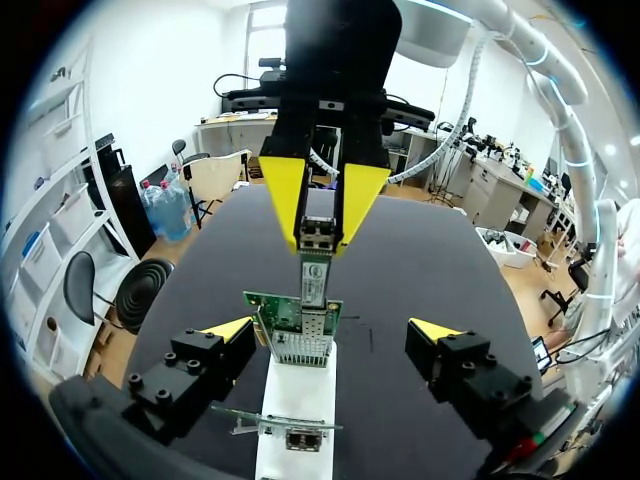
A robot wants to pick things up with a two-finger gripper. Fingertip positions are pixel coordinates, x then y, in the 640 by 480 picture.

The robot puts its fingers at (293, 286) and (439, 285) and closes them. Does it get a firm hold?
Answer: No

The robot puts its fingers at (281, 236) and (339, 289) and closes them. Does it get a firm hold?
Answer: Yes

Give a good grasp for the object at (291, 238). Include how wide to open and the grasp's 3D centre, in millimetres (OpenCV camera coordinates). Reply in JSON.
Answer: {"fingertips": [[264, 261], [359, 266]], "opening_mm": 57, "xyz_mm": [-10, 12, 123]}

